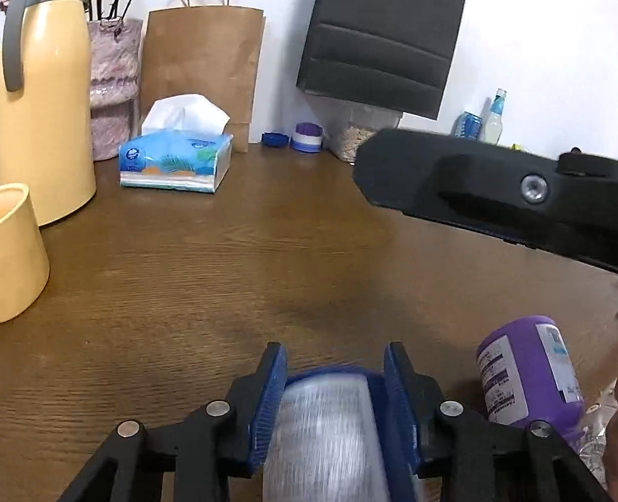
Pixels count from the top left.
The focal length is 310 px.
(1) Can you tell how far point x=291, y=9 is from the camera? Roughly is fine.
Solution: roughly 45cm
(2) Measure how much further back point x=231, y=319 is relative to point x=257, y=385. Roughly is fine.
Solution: roughly 12cm
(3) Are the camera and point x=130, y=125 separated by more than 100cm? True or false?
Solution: false
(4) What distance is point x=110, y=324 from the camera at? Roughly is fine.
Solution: roughly 18cm
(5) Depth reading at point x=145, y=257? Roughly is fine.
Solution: roughly 25cm
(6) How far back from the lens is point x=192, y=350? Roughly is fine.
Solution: roughly 18cm
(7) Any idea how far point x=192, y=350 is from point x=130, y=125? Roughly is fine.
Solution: roughly 46cm
